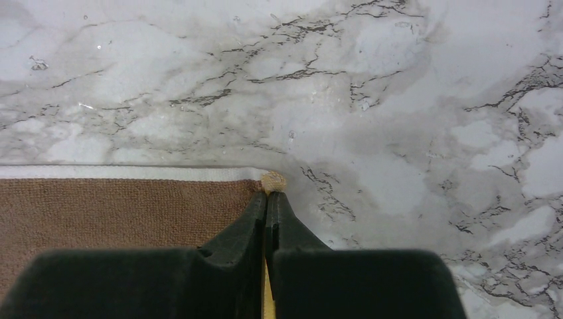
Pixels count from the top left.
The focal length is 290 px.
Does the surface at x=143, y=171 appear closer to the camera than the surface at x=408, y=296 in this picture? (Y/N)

N

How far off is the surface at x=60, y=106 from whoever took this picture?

It's about 5.4 inches away.

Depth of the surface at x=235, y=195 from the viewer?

The surface at x=235, y=195 sits about 6.0 inches away.

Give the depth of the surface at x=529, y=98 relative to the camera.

It's roughly 5.9 inches from the lens.

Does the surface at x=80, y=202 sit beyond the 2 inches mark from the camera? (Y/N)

Y

